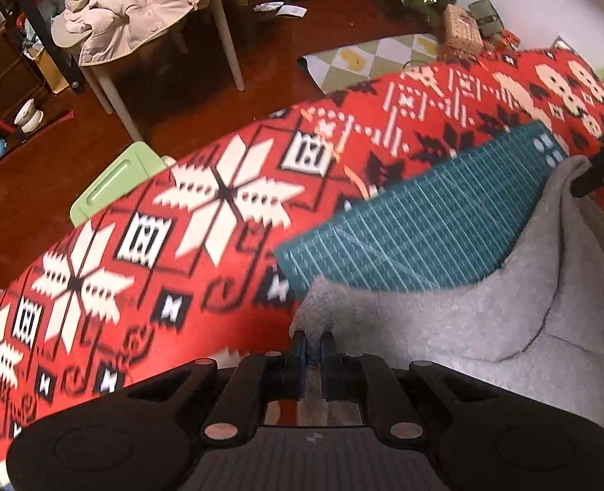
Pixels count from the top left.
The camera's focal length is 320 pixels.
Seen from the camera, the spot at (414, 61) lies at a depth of 93.2 cm.
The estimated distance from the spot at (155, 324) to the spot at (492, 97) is 35.4 cm.
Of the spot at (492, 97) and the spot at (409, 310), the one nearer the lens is the spot at (409, 310).
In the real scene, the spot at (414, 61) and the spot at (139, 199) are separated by 108.3 cm, point to point.
